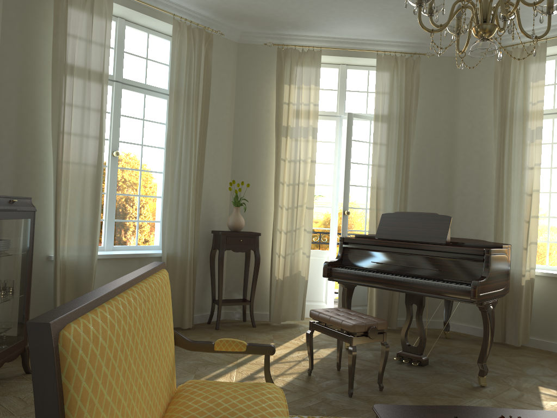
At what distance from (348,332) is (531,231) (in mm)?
2840

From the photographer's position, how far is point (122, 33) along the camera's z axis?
17.2 feet

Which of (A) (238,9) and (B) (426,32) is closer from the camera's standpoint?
(A) (238,9)

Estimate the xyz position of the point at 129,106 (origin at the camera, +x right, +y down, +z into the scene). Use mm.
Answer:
(-1666, -1144, 5383)

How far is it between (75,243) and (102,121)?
1.17 metres

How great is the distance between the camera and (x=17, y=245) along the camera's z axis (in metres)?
3.51

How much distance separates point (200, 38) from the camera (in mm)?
5436

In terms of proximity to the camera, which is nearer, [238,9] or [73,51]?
[73,51]

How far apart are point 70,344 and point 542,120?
556cm

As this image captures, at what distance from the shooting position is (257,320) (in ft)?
19.9

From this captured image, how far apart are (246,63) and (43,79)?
8.29 ft

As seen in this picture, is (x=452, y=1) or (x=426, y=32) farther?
(x=426, y=32)

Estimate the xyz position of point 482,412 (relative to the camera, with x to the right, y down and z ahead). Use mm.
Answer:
(934, 929, 2206)

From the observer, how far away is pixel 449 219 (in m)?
4.32

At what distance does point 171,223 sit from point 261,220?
124cm

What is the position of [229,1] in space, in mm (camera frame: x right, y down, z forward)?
(-521, -2222, 5166)

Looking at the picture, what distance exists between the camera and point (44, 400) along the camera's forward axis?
105 cm

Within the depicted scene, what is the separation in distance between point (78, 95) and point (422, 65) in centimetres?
416

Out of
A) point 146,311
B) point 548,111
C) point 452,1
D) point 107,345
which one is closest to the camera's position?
point 107,345

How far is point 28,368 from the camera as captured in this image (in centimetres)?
376

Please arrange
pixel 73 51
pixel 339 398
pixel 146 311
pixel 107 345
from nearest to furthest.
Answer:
pixel 107 345 < pixel 146 311 < pixel 339 398 < pixel 73 51

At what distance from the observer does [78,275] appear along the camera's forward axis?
4473 mm

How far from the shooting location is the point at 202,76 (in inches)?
216
